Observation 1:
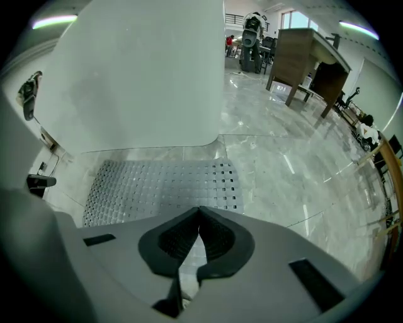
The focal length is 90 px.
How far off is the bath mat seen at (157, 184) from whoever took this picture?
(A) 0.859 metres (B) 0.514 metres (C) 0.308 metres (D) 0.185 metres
C
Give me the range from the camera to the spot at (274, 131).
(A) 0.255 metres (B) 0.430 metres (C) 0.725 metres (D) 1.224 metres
B
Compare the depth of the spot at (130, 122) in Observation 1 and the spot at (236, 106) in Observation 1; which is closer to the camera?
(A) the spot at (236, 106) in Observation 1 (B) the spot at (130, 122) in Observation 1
B
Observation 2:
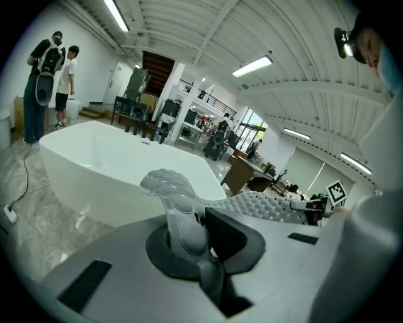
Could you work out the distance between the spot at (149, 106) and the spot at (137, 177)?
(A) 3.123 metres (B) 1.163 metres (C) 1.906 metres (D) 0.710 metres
A
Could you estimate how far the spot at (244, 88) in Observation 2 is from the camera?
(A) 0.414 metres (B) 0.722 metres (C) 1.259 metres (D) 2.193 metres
D
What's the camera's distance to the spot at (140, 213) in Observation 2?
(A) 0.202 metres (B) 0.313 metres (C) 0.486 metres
C
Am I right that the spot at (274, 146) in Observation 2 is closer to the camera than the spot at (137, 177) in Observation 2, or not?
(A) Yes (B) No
B
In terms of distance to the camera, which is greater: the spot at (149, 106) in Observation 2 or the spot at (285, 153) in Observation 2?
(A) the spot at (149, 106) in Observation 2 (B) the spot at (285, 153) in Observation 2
B
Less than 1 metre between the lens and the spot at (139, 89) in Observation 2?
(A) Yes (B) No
B
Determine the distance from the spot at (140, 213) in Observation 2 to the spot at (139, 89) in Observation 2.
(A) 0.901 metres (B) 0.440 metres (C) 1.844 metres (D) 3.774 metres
D
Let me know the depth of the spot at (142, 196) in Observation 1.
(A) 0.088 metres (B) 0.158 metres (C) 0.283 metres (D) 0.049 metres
C
